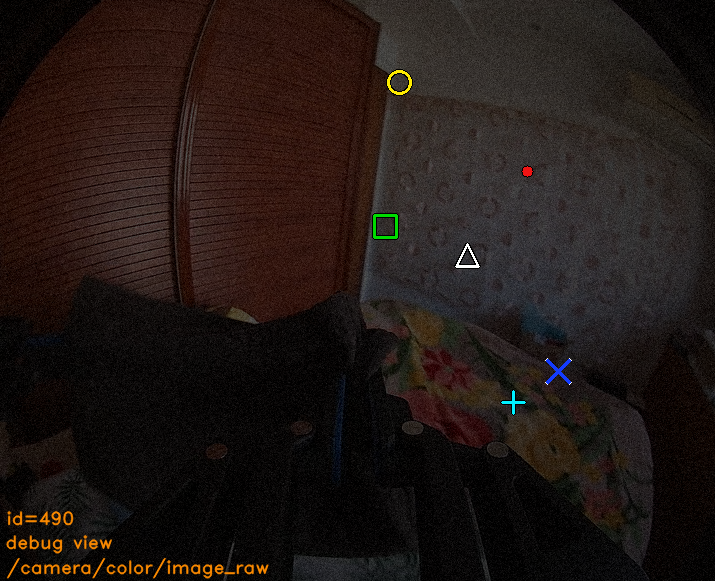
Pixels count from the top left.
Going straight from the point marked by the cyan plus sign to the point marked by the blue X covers 0.40 meters.
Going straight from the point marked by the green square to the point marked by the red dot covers 1.14 meters.
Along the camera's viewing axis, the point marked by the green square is 2.13 meters out.
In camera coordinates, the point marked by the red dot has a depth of 1.36 meters.
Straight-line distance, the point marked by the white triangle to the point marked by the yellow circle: 1.49 meters.
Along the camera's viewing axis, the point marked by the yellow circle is 1.71 meters out.
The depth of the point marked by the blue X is 0.98 meters.
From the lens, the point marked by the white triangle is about 1.76 meters away.
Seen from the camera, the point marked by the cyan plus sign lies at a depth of 0.80 meters.
